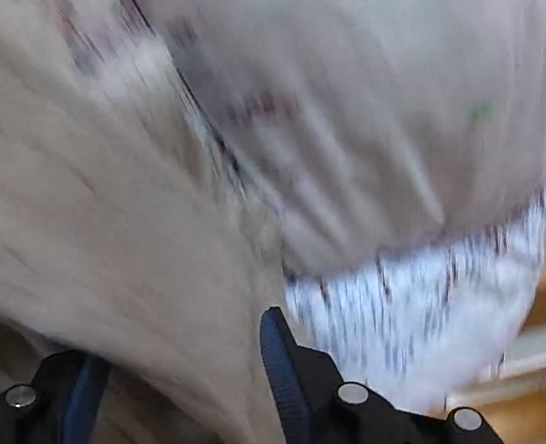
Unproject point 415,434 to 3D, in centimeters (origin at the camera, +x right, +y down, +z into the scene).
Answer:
(3.2, 4.3, 7.1)

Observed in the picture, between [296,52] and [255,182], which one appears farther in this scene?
[255,182]

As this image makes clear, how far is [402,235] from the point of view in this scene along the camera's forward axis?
34.6cm

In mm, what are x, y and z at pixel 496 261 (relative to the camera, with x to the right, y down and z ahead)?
(275, 45, 429)

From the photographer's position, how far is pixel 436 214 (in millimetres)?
330

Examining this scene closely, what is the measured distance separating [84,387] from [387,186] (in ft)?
0.794

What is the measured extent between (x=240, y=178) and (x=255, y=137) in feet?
0.139

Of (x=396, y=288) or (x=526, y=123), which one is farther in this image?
(x=396, y=288)

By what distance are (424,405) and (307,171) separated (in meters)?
0.444

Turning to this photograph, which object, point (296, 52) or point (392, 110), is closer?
point (296, 52)

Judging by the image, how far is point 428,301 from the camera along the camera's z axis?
41.0 cm

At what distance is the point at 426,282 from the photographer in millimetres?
400

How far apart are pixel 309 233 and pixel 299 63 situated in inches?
5.80

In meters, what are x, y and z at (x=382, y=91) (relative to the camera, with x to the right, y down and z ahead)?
(0.063, -0.071, 0.209)

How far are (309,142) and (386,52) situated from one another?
73mm

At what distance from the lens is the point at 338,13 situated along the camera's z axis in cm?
17.5

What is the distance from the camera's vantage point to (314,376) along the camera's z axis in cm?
8.7

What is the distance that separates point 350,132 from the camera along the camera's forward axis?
0.230m

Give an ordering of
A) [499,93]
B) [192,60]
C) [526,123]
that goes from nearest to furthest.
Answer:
[192,60], [499,93], [526,123]

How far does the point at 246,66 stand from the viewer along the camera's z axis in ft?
0.650

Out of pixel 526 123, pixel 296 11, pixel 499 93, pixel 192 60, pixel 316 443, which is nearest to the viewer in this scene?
pixel 316 443

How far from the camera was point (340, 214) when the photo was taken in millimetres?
295

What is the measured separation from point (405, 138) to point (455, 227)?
0.172 metres
